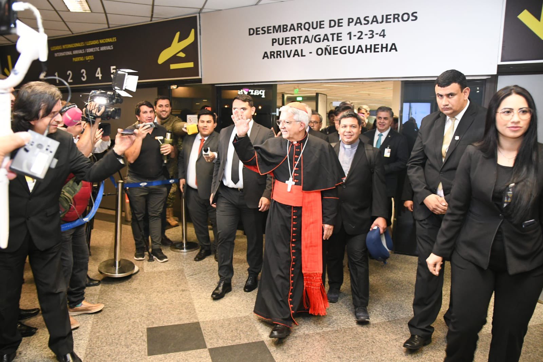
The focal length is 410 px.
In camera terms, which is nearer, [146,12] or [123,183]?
[123,183]

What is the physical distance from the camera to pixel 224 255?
3.76 m

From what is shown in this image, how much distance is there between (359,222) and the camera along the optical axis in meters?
3.33

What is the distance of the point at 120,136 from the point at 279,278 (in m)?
1.49

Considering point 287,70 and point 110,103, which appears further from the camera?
point 287,70

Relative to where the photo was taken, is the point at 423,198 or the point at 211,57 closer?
the point at 423,198

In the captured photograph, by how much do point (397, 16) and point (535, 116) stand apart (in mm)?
2717

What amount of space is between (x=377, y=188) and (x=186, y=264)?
2303mm

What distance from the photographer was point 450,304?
2971 mm

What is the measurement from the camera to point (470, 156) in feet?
7.02

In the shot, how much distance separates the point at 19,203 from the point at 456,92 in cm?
274

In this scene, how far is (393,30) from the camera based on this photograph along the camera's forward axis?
14.3ft

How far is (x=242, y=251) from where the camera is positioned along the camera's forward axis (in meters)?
5.03

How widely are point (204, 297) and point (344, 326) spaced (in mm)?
1255

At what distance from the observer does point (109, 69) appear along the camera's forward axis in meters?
6.62

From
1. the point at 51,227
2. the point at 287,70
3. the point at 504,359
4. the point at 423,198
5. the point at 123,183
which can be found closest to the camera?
the point at 504,359

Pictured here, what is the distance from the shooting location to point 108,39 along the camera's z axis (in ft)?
21.7

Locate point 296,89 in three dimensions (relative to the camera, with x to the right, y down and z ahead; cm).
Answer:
(34, -124, 564)

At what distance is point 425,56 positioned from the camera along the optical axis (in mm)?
4250

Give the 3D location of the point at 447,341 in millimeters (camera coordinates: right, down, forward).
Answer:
(923, 843, 2174)

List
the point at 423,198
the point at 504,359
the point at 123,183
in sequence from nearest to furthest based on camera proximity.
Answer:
1. the point at 504,359
2. the point at 423,198
3. the point at 123,183

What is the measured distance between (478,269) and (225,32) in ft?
14.8

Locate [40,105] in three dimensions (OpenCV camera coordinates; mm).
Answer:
(-1218, -396, 2186)
